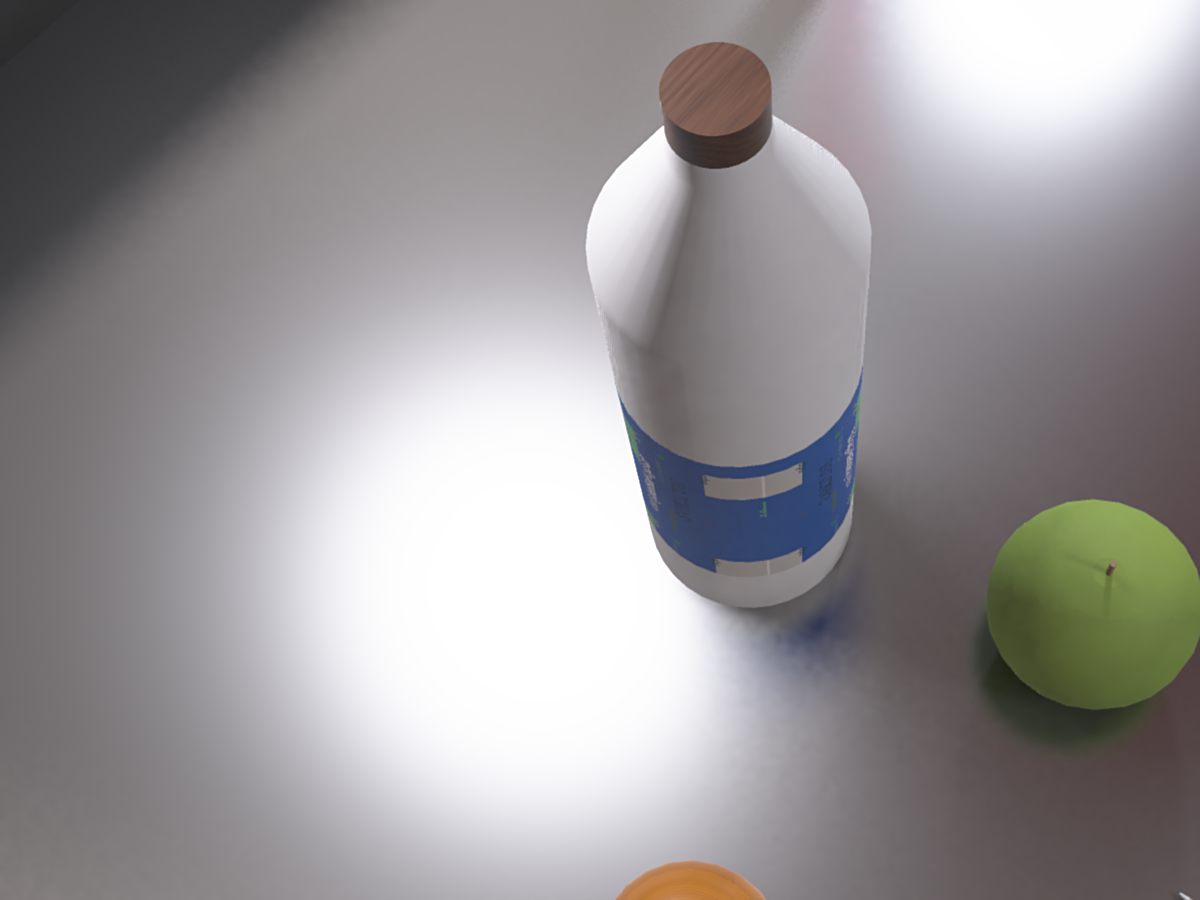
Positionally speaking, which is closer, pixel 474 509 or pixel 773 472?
pixel 773 472

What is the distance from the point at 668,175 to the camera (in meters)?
0.47

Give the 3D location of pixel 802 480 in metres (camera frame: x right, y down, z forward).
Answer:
(0.072, 0.011, 0.596)

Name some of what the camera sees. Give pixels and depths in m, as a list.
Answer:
- bottle (736, 331): 0.492 m

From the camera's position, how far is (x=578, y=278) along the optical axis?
78.5cm

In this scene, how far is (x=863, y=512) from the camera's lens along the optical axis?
2.375 feet

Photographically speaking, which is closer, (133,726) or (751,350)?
(751,350)

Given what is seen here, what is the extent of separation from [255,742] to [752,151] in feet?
1.25

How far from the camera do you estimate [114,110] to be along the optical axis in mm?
854

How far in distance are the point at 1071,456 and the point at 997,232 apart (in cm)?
11.5

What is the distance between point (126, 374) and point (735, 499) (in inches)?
13.30

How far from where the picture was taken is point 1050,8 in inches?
32.11

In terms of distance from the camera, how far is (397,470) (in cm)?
75.6

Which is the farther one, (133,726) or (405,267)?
(405,267)

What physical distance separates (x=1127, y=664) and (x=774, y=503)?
14.7cm

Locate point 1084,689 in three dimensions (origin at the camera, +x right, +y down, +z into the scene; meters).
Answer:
(0.183, 0.090, 0.633)

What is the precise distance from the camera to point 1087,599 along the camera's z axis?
62.2 centimetres

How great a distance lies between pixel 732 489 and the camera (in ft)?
1.94
